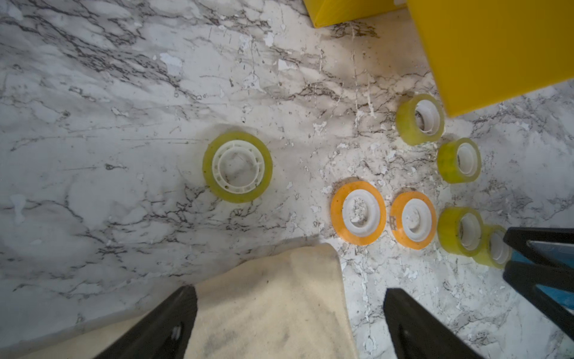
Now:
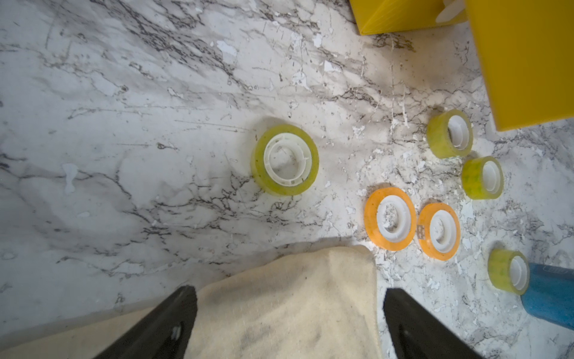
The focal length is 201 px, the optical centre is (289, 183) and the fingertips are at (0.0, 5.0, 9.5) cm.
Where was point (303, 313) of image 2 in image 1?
[269, 315]
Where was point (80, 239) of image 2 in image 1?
[34, 266]
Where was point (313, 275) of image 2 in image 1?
[275, 278]
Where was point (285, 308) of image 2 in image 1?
[249, 312]
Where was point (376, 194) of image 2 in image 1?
[341, 190]
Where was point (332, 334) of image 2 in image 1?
[301, 333]
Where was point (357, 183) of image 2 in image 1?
[321, 181]
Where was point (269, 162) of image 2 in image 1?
[221, 171]
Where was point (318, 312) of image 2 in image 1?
[285, 313]
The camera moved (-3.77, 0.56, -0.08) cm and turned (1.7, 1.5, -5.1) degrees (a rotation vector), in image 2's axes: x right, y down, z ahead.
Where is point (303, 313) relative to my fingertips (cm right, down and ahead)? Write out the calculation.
In image 1: (269, 315)
Lens distortion: small
Without the rotation = (269, 315) rotated by (-1.7, -1.5, 5.1) degrees = (251, 322)
Shift in x = 251 − 303 = -52 px
Pixels from centre = 251 − 289 = -38 px
Depth = (focal length × move right − pixels from centre × move ahead) ÷ shift = (201 × (-3.77) − (-38) × (-0.08)) ÷ (-52) = (-757.77 − 3.04) ÷ (-52) = -760.81 ÷ (-52) = 14.6 cm
Right of the camera ≈ 1.0 cm
Down from the camera ≈ 8.8 cm
Offset = (right, down, depth) − fingertips = (1.0, 8.8, 14.6) − (0.0, 5.0, 9.5) = (1.0, 3.8, 5.1) cm
Would the fingertips close on that exact spot? no
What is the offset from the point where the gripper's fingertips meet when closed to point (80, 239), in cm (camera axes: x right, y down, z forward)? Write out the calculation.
In image 1: (34, 266)
Lens distortion: small
Without the rotation = (34, 266) rotated by (-1.7, -1.5, 5.1) degrees = (10, 252)
Shift in x = 10 − 80 = -70 px
Pixels from centre = 10 − 289 = -279 px
Depth = (focal length × move right − pixels from centre × move ahead) ÷ shift = (201 × (-3.77) − (-279) × (-0.08)) ÷ (-70) = (-757.77 − 22.32) ÷ (-70) = -780.09 ÷ (-70) = 11.1 cm
Right of the camera ≈ -11.6 cm
Down from the camera ≈ 2.9 cm
Offset = (right, down, depth) − fingertips = (-11.6, 2.9, 11.1) − (0.0, 5.0, 9.5) = (-11.6, -2.1, 1.6) cm
Would the fingertips close on that exact spot? no
